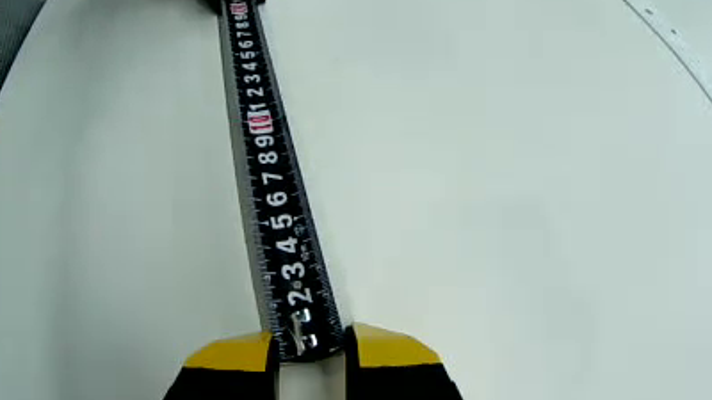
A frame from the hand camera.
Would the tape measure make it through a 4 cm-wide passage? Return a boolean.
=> true
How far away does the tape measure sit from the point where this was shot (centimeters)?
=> 11.5
